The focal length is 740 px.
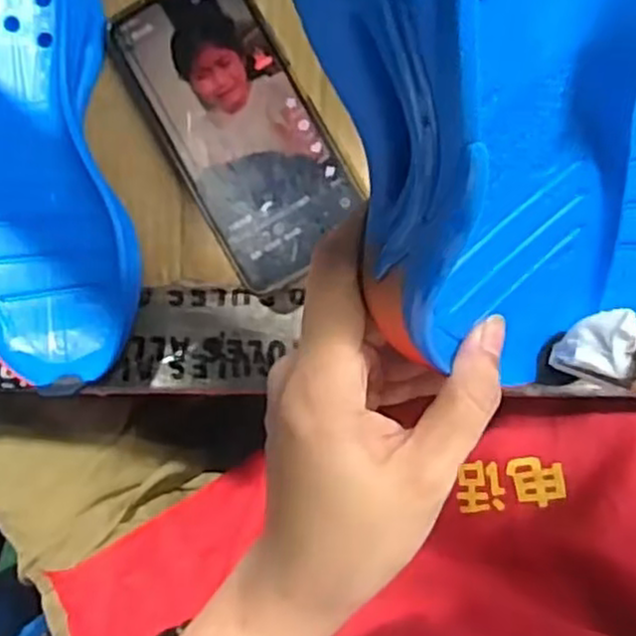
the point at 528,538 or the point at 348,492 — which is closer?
the point at 348,492

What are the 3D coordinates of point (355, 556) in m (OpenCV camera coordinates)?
(0.012, 0.075, 0.228)

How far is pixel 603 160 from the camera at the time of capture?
0.738 ft

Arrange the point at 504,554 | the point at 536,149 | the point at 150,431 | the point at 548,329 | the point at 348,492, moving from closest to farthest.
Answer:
the point at 536,149 → the point at 348,492 → the point at 548,329 → the point at 504,554 → the point at 150,431

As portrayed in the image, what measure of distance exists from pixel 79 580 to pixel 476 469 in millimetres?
268

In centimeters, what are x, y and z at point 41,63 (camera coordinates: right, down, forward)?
(-13.9, -12.8, 40.1)

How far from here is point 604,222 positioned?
0.248 m

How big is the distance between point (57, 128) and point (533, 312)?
26.1 centimetres

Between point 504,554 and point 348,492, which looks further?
point 504,554

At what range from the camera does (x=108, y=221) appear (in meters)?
0.391

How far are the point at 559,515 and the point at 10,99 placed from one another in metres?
0.376

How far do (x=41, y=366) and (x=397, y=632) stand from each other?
0.807 ft

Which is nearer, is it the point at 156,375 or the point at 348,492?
the point at 348,492

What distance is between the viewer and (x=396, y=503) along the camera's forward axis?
0.225 m

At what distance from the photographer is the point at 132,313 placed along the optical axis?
0.397m

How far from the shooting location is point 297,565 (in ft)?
0.761

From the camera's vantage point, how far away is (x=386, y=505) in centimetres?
22.5

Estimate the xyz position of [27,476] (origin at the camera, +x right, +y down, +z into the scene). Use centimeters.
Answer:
(-19.6, 10.9, 51.2)

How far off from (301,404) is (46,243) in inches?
9.46

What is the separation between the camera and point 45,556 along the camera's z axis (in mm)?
495

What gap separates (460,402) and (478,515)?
246 millimetres

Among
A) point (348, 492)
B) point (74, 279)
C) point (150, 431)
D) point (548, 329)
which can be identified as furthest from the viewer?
point (150, 431)

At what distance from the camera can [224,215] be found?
0.393 meters
